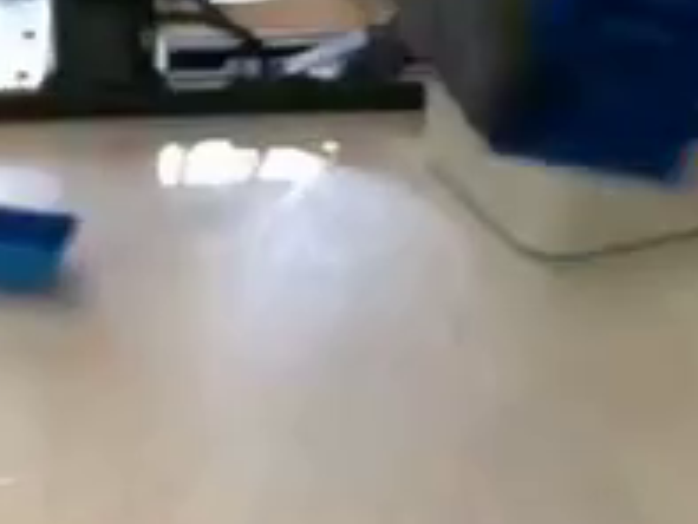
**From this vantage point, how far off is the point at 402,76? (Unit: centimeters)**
Roughly 65.8 cm

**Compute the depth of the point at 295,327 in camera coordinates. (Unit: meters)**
Roughly 0.480 m

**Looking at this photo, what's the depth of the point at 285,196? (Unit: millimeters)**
Roughly 569 mm

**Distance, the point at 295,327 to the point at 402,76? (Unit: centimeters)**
Roughly 22.6 cm

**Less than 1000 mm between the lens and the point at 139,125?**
Yes

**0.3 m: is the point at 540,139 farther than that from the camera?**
No

